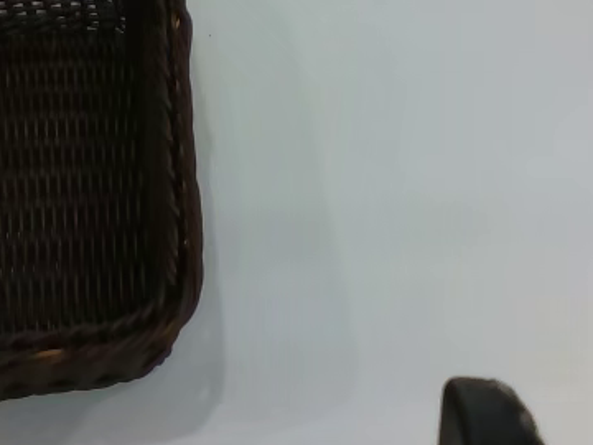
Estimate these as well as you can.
The estimated depth of the spot at [130, 346] from the camera is 40.6 centimetres.
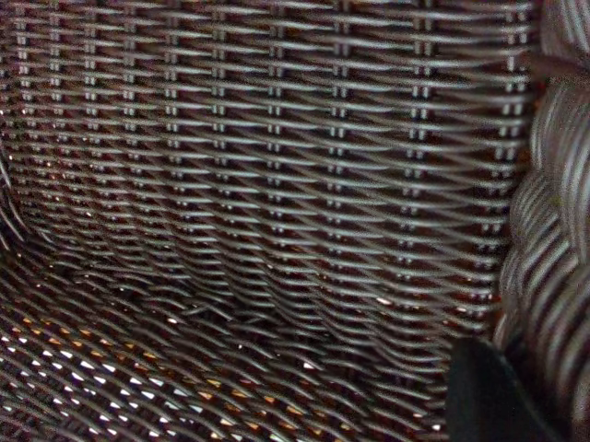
The estimated depth of the spot at [218, 182] from the camera is 22.3 centimetres.
